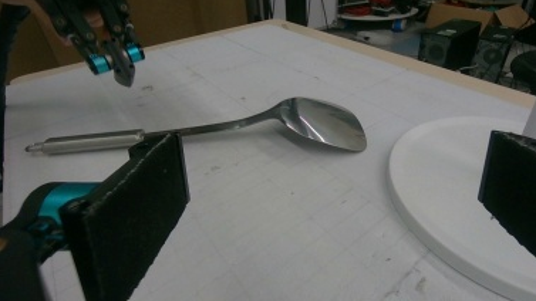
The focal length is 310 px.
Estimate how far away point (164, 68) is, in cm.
52.2
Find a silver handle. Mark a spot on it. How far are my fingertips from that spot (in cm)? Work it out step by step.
Where the fingertips would meet: at (324, 148), depth ≈ 11.2 cm
Silver handle: at (121, 139), depth ≈ 32.7 cm
Forward = object depth − fingertip depth = 32.7 − 11.2 = 21.5 cm
Right of the fingertips ≈ -19.9 cm
Down from the fingertips ≈ 0.4 cm
Distance = √(forward² + right² + down²) = √(21.5² + (-19.9)² + 0.4²) = 29.3 cm
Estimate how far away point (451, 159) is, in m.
0.277
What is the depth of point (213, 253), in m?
0.220
